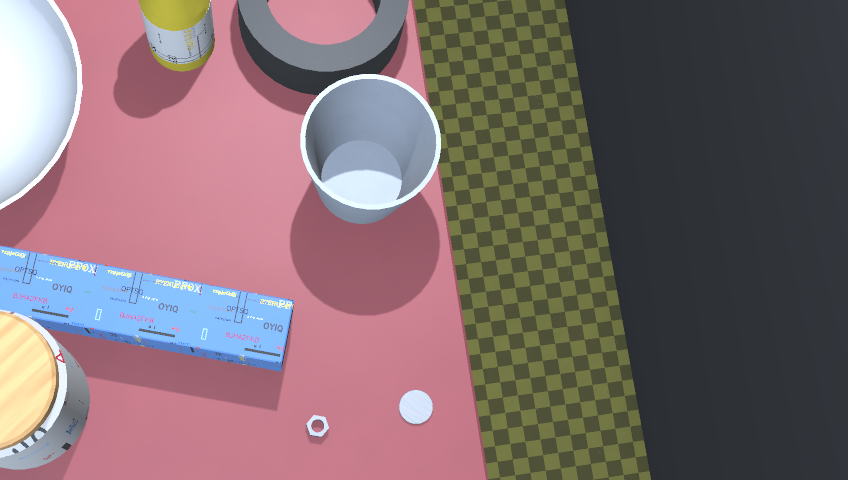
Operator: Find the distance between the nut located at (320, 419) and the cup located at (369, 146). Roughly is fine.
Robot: Around 19 cm.
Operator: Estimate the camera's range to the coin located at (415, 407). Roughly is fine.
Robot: Around 89 cm.
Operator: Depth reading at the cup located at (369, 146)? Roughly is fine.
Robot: Around 92 cm.
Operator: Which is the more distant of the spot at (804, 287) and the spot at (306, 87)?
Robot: The spot at (804, 287).
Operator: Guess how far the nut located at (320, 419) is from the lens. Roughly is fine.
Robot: Around 87 cm.
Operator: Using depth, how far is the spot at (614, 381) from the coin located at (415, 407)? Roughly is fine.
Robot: Around 80 cm.
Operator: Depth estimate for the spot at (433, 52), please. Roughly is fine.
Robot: Around 172 cm.
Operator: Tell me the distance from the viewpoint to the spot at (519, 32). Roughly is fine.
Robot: Around 173 cm.
